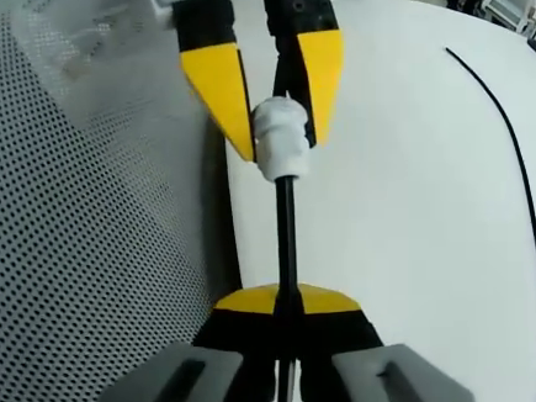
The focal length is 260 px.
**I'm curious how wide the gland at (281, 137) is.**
2.2 cm

